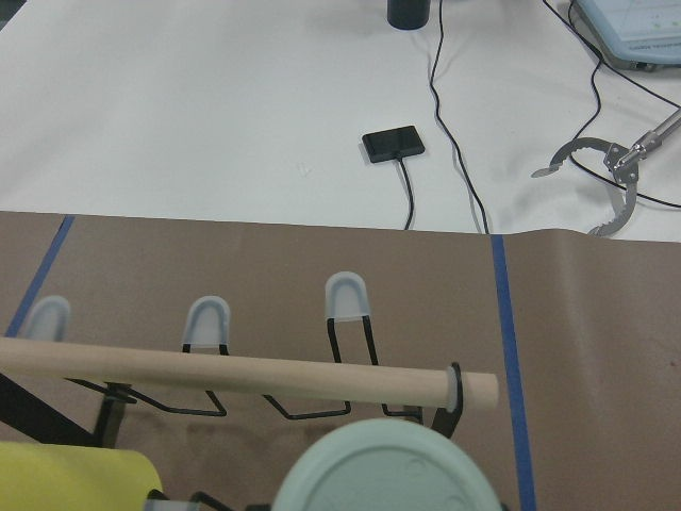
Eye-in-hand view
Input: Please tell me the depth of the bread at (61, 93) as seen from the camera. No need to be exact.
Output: Can't see any bread.
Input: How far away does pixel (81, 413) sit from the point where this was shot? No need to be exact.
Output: 0.36 metres.
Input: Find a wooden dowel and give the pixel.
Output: (245, 373)
